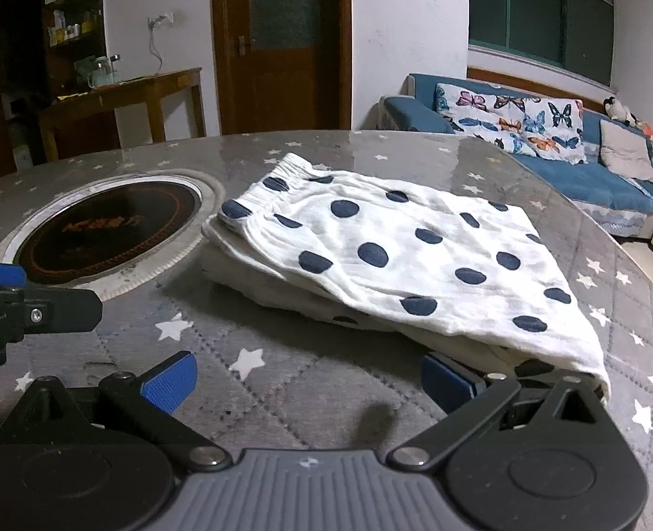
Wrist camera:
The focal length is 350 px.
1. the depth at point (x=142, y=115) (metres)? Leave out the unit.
2.04
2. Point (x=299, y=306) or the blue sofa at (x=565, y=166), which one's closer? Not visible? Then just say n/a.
point (x=299, y=306)
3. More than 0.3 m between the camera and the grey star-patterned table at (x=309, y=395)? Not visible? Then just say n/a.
No.
